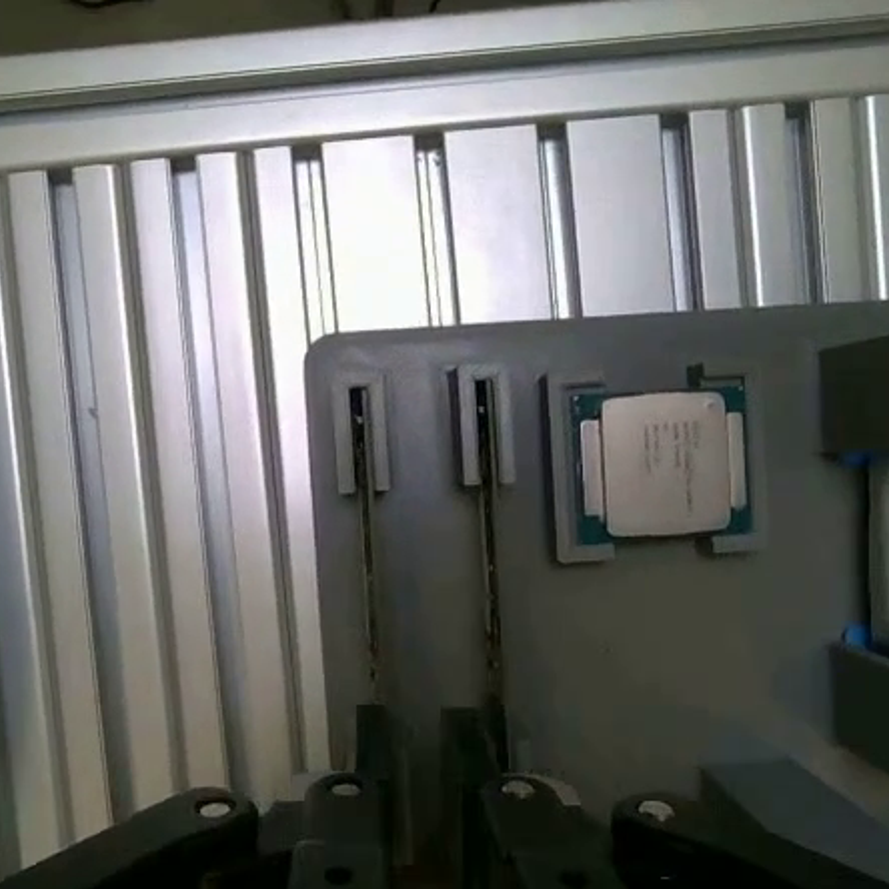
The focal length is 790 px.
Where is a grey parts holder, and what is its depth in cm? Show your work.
Pixel: (665, 659)
Edge pixels: (321, 589), (864, 556)
Span in pixels = sqrt((864 - 321)^2 + (589 - 556)^2) = 544 px
True span ≈ 17.3 cm
Distance = focal length * true span / span in pixels = 790 * 17.3 / 544 = 25.1 cm
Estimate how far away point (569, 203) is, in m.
0.256
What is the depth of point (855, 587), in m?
0.249
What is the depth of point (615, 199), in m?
0.254
